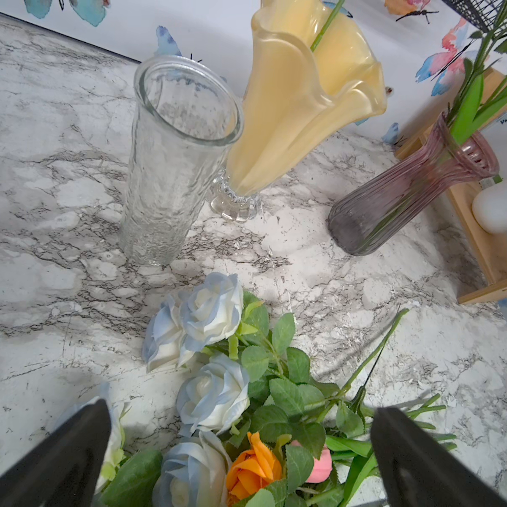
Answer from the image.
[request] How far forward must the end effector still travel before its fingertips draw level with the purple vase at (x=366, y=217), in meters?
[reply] The along-axis distance from the fingertips to the purple vase at (x=366, y=217) works out to 0.340 meters.
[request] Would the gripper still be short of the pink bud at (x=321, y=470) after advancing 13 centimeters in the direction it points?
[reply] no
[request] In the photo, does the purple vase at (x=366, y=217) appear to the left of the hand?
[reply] no
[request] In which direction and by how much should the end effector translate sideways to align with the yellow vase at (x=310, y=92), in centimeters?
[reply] Centering the tool tip on the yellow vase at (x=310, y=92) calls for a sideways translation of 5.6 centimeters to the right.
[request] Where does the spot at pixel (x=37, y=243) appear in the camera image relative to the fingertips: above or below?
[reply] In the camera image, the spot at pixel (x=37, y=243) is above the fingertips.
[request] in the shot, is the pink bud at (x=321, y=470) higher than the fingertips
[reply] No.
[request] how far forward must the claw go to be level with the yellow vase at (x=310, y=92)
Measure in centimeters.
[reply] In the gripper's forward direction, the gap from the tips to the yellow vase at (x=310, y=92) measures 19.2 centimeters.
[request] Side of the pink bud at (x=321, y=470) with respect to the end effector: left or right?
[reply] To bring the tool in line with the pink bud at (x=321, y=470), nudge it right.
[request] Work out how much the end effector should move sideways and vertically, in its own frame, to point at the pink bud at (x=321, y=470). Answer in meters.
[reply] In the gripper frame, pointing the fingers straight at the pink bud at (x=321, y=470) calls for a shift of 0.071 meters to the right and 0.178 meters down.
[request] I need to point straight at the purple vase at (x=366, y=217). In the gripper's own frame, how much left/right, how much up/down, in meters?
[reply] The alignment correction needed for the purple vase at (x=366, y=217) in the end effector's frame is 0.189 meters to the right and 0.052 meters down.
